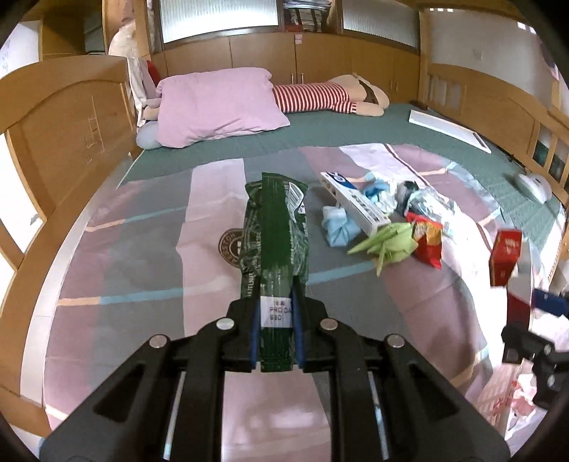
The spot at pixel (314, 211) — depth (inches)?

14.7

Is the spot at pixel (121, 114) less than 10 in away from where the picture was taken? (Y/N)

N

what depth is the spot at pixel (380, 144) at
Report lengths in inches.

22.7

